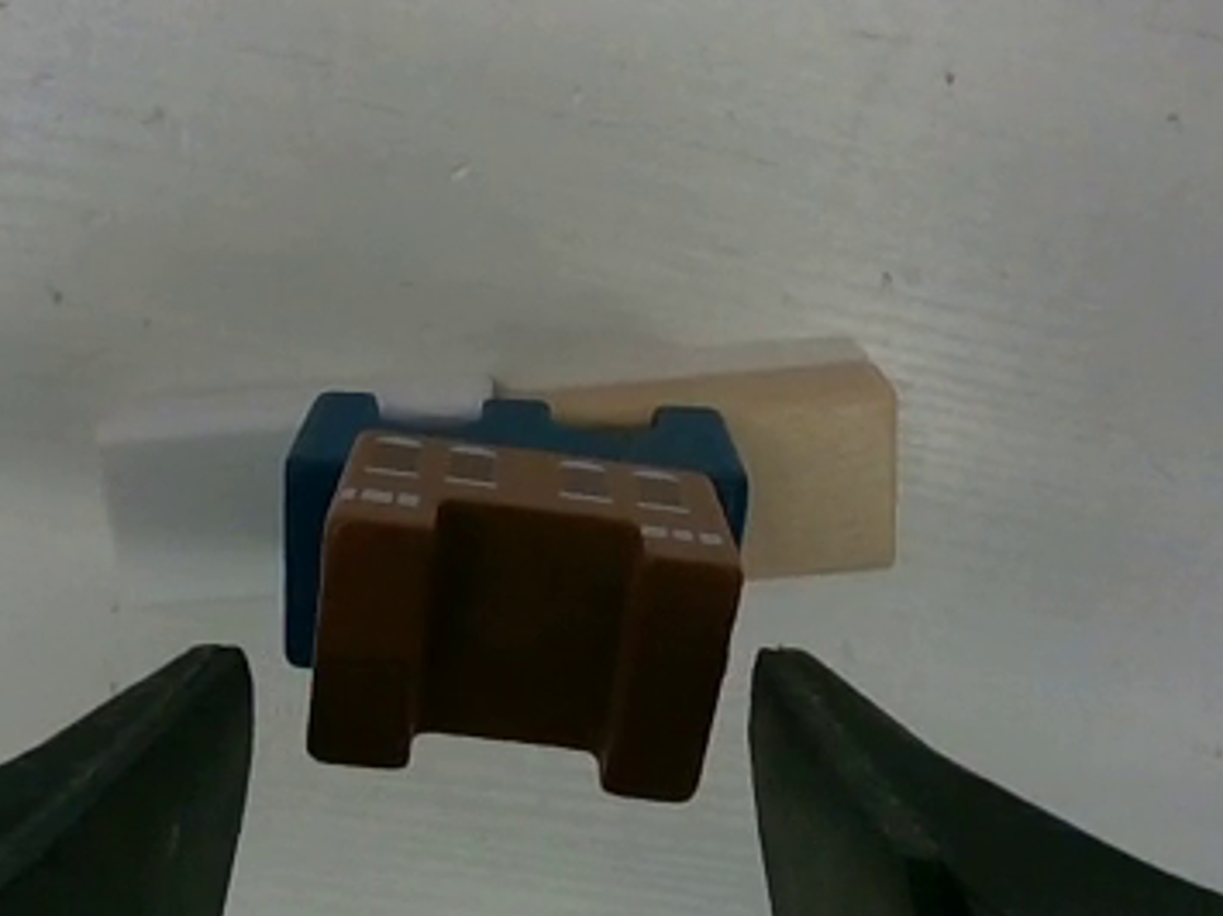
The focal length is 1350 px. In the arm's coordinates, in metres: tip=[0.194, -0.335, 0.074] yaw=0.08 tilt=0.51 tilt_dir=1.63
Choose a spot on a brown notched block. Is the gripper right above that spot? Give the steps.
Brown notched block: at (525, 597)
Spot straight below the gripper: (485, 723)
Offset right in the image ≈ 0.005 m
Offset up in the image ≈ 0.016 m
Image right, in the arm's axes = (cos(yaw), sin(yaw)) = (cos(0.08), sin(0.08)) = (0.997, 0.080)
Image up, in the arm's axes = (-sin(yaw), cos(yaw)) = (-0.080, 0.997)
Move = offset right × image right + offset up × image up = 0.005 × (0.997, 0.080) + 0.016 × (-0.080, 0.997) = (0.004, 0.016) m
Goal = tip + move = (0.194, -0.335) + (0.004, 0.016) = (0.198, -0.319) m
Distance to move = √(0.004² + 0.016²) = 0.016 m
Lined up (within 0.02 m)? 0.016 < 0.02, so yes
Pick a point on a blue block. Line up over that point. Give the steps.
Blue block: at (687, 435)
Spot straight below the gripper: (485, 723)
Offset right in the image ≈ 0.028 m
Offset up in the image ≈ 0.021 m
Image right, in the arm's axes = (cos(yaw), sin(yaw)) = (cos(0.08), sin(0.08)) = (0.997, 0.080)
Image up, in the arm's axes = (-sin(yaw), cos(yaw)) = (-0.080, 0.997)
Move = offset right × image right + offset up × image up = 0.028 × (0.997, 0.080) + 0.021 × (-0.080, 0.997) = (0.026, 0.023) m
Goal = tip + move = (0.194, -0.335) + (0.026, 0.023) = (0.220, -0.312) m
Distance to move = √(0.026² + 0.023²) = 0.035 m
Lined up already (within 0.02 m)? 0.035 ≥ 0.02, so no
